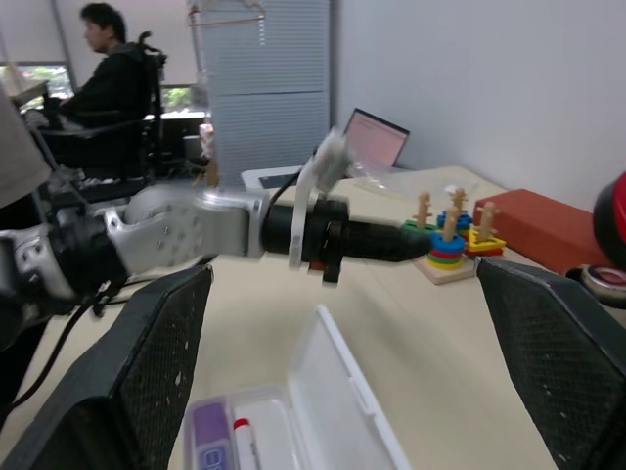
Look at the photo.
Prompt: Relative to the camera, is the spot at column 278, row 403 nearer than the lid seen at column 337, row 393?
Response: nope

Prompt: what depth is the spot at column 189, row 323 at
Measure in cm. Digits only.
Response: 8.6

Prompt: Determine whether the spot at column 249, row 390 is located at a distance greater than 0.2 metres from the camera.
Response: yep

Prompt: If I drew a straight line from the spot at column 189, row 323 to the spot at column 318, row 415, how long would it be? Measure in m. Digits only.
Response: 0.232

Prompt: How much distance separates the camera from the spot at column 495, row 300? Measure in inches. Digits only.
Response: 3.7

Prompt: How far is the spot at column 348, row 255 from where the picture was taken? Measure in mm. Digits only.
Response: 316

